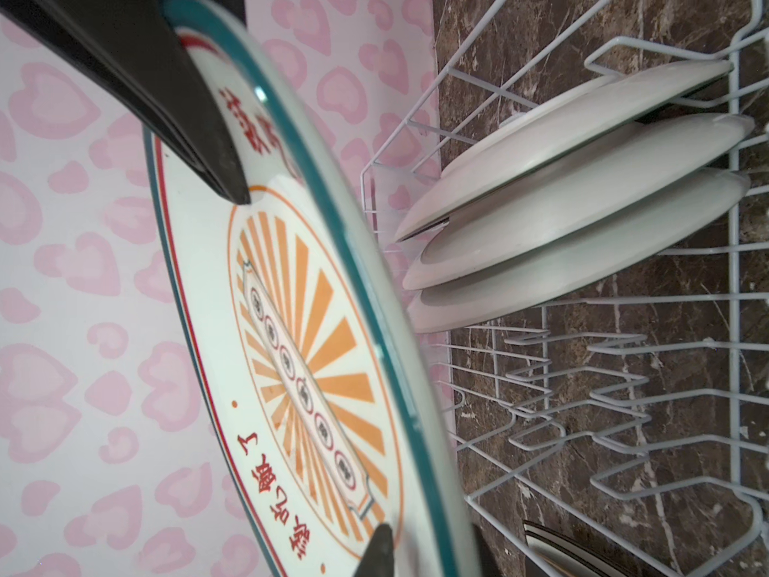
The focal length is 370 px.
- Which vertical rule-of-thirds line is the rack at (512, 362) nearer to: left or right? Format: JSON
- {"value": "right"}
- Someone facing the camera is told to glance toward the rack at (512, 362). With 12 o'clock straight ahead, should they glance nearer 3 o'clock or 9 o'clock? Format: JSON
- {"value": "9 o'clock"}
